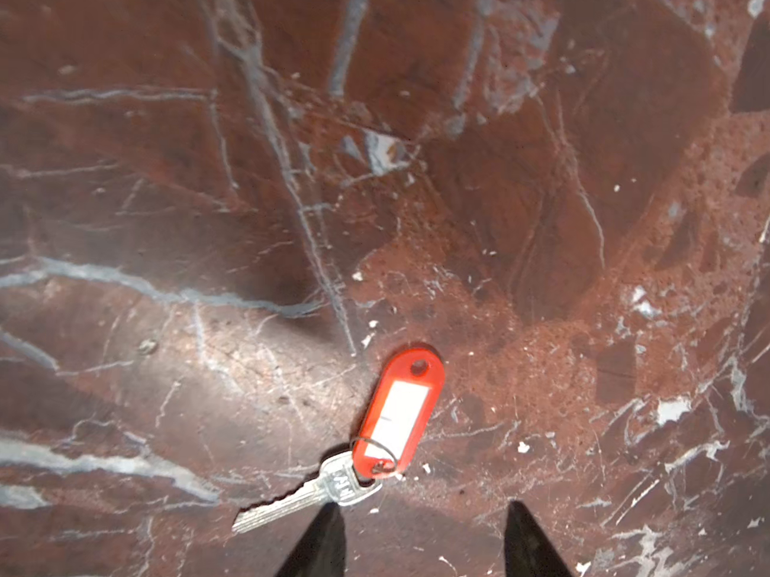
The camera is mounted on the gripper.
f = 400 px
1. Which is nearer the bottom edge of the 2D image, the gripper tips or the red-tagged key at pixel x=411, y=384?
The gripper tips are closer to the bottom edge than the red-tagged key at pixel x=411, y=384.
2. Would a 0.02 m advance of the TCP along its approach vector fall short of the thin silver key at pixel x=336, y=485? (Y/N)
Y
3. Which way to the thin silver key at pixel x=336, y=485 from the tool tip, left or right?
That's left.
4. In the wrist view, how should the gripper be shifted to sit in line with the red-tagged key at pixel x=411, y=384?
0.003 m to the left and 0.004 m up in the end effector's frame.
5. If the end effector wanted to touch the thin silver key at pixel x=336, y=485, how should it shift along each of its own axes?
The fingertips will meet the thin silver key at pixel x=336, y=485 after a gripper-frame move of 0.030 m to the left, 0.033 m down and 0.039 m forward.
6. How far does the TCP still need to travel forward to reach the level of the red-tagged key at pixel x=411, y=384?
0.046 m more.
